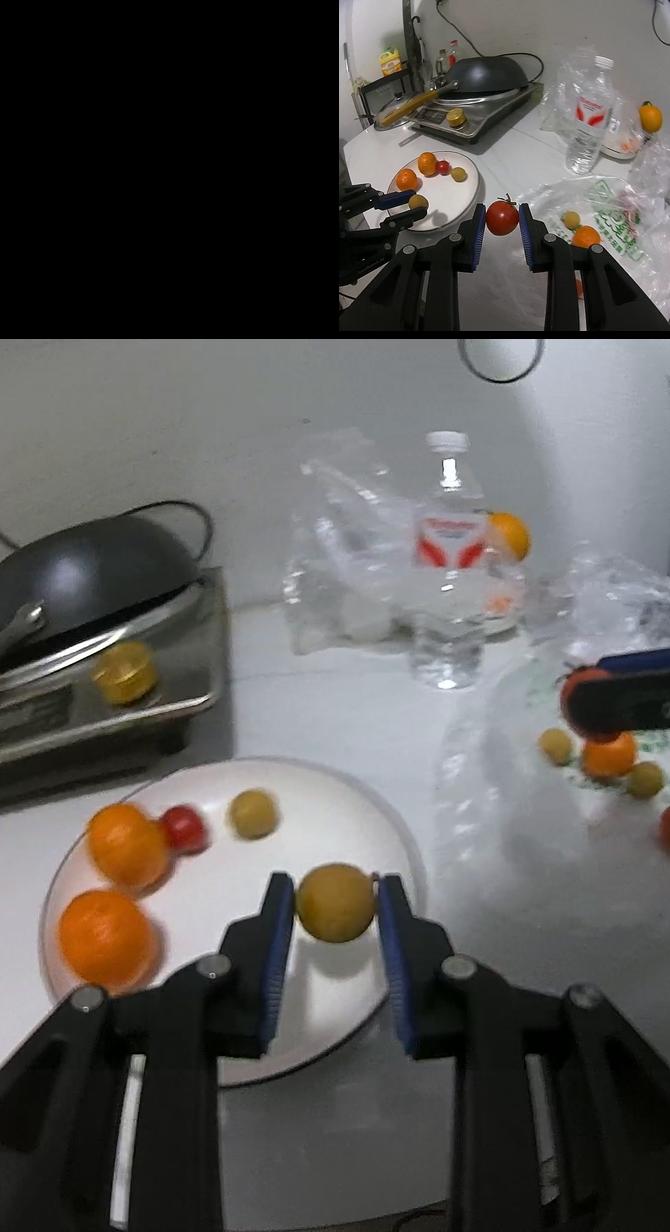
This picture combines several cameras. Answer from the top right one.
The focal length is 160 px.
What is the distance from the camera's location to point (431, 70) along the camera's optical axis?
80.6cm

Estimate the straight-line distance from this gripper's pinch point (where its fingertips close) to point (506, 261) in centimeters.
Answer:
10.0

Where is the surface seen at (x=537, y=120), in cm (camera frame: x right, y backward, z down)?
(10.3, -46.3, -13.7)

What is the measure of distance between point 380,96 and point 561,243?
1283 millimetres

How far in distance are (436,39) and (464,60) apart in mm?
554

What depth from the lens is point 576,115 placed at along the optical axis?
24.4cm

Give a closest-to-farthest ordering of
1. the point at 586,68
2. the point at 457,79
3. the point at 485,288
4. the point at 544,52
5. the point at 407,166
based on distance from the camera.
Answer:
the point at 485,288, the point at 407,166, the point at 586,68, the point at 457,79, the point at 544,52

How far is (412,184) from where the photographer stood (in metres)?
0.243

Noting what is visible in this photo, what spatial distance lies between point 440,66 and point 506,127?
57.2 cm

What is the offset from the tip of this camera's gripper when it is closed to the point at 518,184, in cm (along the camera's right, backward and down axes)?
(2.7, -15.2, -0.4)

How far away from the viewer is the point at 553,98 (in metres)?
0.348

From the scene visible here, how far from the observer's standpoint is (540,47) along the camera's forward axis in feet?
1.531

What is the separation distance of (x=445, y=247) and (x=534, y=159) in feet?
0.936

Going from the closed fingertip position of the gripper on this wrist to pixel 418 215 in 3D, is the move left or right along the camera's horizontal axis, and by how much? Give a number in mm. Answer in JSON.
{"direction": "left", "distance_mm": 95}

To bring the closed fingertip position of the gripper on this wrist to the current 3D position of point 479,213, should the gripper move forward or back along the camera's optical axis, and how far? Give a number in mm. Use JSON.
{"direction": "back", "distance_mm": 25}

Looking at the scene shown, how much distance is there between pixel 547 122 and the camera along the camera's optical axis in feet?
1.325

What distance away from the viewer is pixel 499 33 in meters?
0.495

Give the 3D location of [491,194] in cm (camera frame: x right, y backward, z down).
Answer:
(-2.2, -26.5, 4.9)

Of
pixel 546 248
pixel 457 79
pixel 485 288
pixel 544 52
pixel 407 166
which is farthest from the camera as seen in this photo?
pixel 544 52

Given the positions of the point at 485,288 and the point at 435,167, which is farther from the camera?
the point at 435,167

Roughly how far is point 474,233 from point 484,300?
138mm

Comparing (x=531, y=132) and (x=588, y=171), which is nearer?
(x=588, y=171)

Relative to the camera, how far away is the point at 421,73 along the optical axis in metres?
0.802

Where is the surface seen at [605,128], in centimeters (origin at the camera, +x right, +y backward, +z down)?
(17.1, -22.0, -6.3)

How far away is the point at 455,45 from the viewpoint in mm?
525

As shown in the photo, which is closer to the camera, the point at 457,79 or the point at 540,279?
the point at 540,279
